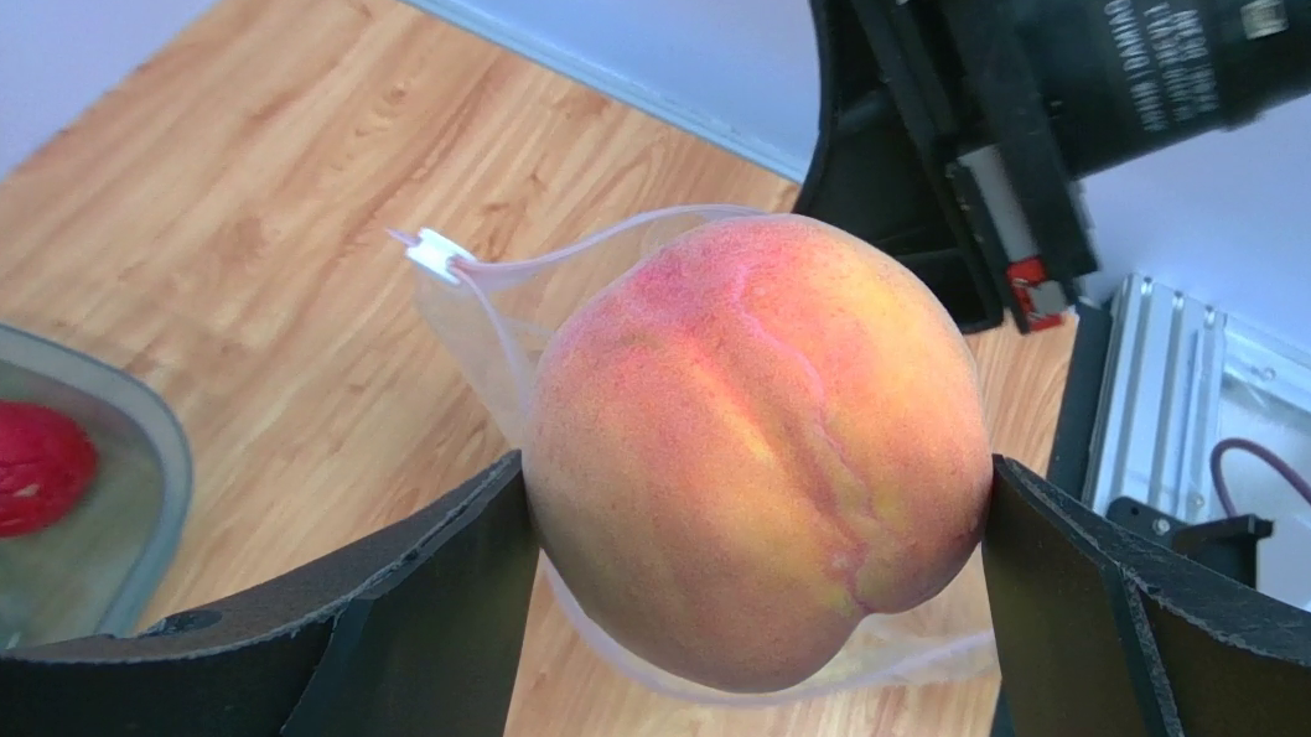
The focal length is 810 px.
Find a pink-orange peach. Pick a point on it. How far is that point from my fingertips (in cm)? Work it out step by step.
Where the fingertips would meet: pixel (764, 481), depth ≈ 14.9 cm
Pink-orange peach: pixel (760, 465), depth ≈ 11.3 cm
Ahead = object depth − fingertip depth = 11.3 − 14.9 = -3.6 cm
Right of the fingertips ≈ 0.0 cm
Down from the fingertips ≈ -0.7 cm
Distance = √(ahead² + right² + down²) = √((-3.6)² + 0.0² + (-0.7)²) = 3.7 cm
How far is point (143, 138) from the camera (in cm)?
53.6
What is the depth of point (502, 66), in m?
0.633
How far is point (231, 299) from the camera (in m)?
0.502
